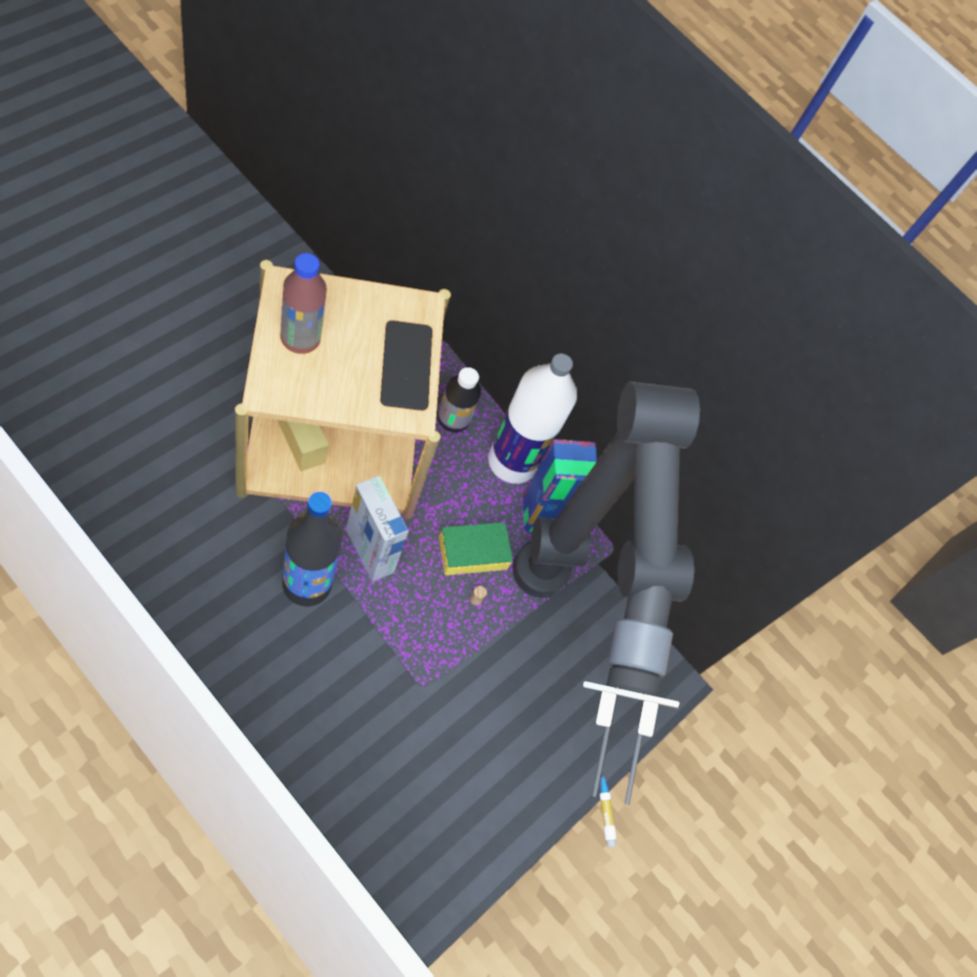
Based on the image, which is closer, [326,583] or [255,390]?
[255,390]

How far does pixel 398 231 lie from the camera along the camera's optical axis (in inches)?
92.21

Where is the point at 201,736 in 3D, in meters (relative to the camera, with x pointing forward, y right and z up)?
(1.195, -0.324, -0.280)

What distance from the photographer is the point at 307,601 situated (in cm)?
159.7

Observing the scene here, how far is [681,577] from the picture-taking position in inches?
51.23

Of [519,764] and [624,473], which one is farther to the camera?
[519,764]

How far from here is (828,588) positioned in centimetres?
263.0

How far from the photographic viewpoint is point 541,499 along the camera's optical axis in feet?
5.409

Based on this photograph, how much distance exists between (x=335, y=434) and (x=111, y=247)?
521 millimetres

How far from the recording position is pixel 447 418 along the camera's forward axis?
1.768m

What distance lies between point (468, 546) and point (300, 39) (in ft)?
3.988

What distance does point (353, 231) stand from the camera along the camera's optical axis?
2.496 m

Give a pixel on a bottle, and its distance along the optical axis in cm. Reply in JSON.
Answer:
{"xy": [303, 306], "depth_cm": 139.3}

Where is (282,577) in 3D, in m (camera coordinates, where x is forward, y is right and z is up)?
(1.602, -0.311, -0.135)

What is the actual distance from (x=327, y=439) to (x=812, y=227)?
2.660 feet

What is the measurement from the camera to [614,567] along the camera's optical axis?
2450 mm

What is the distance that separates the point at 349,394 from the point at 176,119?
2.731ft

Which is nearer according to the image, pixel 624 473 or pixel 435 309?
pixel 624 473

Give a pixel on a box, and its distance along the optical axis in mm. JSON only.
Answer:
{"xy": [376, 528], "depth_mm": 1521}
